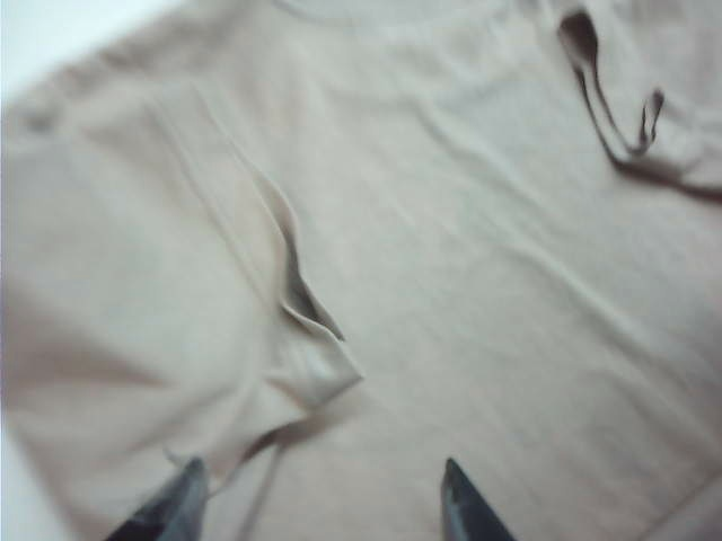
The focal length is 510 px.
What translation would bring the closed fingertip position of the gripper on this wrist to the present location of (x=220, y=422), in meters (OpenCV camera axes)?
(-0.055, 0.027, 0.127)

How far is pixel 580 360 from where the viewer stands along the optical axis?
0.927ft

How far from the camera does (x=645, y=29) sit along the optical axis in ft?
1.159

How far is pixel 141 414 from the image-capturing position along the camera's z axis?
0.214 m

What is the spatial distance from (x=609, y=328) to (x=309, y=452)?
7.15 inches

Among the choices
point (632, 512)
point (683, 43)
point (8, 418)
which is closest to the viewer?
point (8, 418)

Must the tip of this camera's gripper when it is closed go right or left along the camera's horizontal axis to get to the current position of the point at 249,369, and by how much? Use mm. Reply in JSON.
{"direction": "left", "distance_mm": 45}

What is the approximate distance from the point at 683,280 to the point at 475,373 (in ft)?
0.512

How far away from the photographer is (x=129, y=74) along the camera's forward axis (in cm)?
24.0

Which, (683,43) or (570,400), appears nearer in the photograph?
(570,400)

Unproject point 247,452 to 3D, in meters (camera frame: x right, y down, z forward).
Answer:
(-0.053, 0.078, 0.222)

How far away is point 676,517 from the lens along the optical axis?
0.917 feet

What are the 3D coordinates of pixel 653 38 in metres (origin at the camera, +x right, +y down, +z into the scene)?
(0.195, -0.161, 0.354)

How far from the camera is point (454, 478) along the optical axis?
0.292 ft

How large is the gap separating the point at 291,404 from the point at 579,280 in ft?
0.585

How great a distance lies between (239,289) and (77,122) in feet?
0.336

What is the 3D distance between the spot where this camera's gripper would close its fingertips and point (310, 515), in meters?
0.148

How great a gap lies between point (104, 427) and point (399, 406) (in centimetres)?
12.8

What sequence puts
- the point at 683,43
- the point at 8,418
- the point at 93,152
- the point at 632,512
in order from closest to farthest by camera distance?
the point at 8,418 → the point at 93,152 → the point at 632,512 → the point at 683,43

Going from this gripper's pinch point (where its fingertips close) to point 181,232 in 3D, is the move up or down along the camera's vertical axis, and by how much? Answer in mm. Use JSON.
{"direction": "up", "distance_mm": 56}

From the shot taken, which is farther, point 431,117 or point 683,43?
point 683,43

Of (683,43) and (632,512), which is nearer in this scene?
(632,512)

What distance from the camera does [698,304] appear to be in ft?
1.038

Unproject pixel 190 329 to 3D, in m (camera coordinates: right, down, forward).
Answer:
(-0.079, 0.025, 0.226)

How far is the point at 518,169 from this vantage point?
0.973 ft

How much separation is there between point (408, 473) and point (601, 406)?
0.117m

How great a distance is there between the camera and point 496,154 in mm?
294
